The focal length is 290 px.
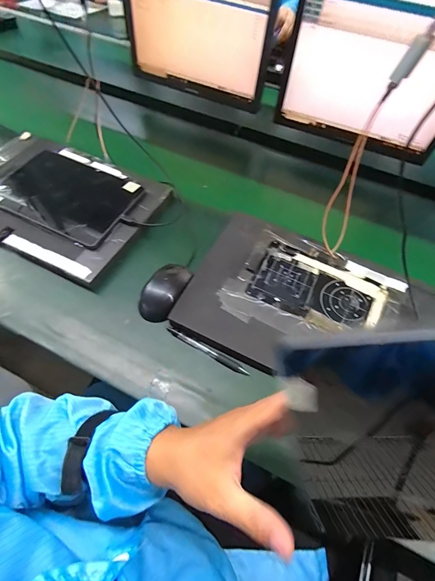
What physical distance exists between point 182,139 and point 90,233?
0.530m

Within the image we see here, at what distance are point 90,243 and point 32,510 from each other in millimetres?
361

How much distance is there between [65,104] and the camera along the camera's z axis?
973 millimetres

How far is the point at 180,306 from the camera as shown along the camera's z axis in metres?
0.451

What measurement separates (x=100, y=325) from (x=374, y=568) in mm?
565

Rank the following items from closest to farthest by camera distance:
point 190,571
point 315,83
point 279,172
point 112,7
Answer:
point 190,571
point 315,83
point 279,172
point 112,7

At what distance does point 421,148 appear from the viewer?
0.630 meters

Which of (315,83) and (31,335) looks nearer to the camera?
(31,335)

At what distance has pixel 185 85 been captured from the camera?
2.501 feet

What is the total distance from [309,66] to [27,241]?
657 mm

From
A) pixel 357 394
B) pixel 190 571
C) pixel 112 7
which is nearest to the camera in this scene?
pixel 190 571

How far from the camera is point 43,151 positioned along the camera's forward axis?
0.590 meters

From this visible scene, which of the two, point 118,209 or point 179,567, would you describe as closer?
point 179,567

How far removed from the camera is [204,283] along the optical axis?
18.48 inches

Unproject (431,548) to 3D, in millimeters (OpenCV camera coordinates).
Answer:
(250, 301, 338)

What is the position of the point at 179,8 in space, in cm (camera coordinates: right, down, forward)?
(-8.4, -61.7, 63.4)

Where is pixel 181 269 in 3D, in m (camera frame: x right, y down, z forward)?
(-0.061, -0.036, 0.486)

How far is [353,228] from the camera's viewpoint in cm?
66.2

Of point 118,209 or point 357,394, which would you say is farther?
point 118,209

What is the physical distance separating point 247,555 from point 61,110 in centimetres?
129.6

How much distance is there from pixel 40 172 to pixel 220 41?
544 millimetres

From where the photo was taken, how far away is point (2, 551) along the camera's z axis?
0.224 meters

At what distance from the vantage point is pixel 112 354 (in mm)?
430
